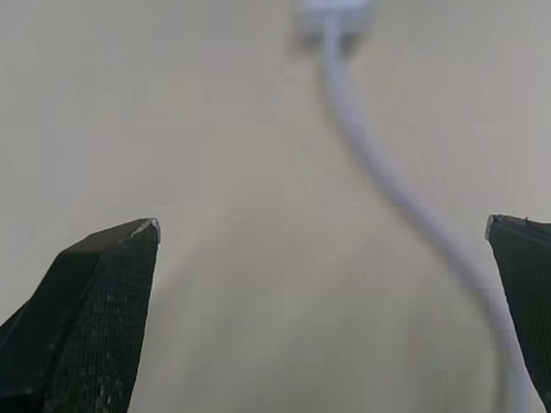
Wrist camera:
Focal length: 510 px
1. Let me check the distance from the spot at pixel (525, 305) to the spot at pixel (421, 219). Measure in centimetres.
Approximately 7 centimetres
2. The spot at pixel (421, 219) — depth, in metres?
Approximately 0.15 metres
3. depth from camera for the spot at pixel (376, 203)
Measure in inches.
Approximately 6 inches
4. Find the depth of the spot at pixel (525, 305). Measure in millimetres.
Approximately 88 millimetres
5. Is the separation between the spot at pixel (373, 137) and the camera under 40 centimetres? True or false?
True
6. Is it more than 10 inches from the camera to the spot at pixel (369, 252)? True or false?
False
